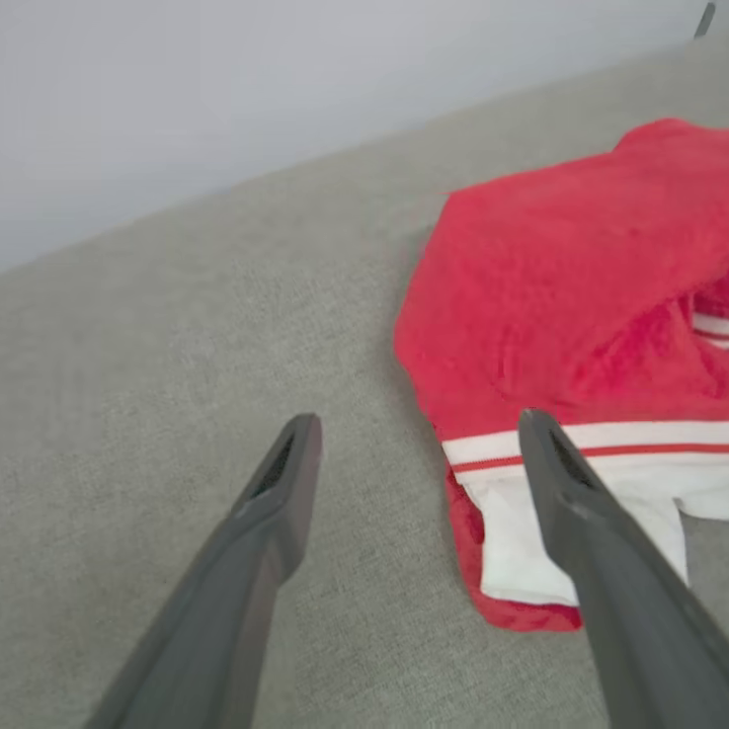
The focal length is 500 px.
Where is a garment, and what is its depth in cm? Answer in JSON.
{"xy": [588, 293], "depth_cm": 20.3}
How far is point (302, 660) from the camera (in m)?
0.20
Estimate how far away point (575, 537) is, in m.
0.08
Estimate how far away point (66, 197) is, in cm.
41.0
